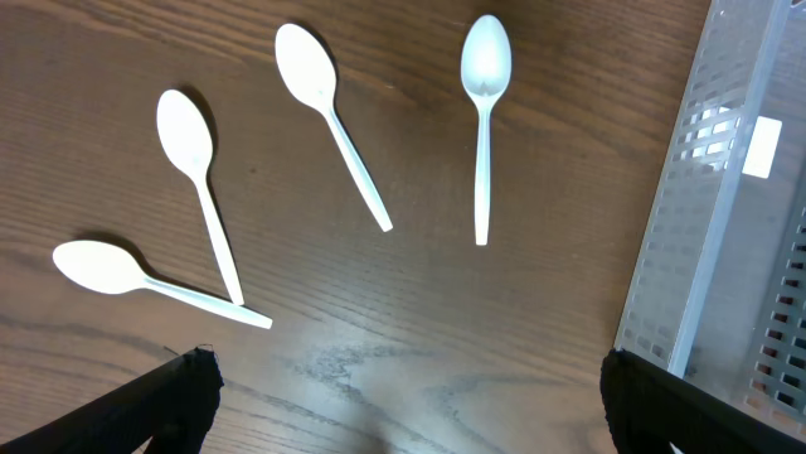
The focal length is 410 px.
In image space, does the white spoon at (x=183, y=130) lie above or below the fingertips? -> Above
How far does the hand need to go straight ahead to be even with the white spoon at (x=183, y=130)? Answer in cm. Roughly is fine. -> 24 cm
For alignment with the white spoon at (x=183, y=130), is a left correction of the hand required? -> Yes
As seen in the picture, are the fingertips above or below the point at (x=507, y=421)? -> Above
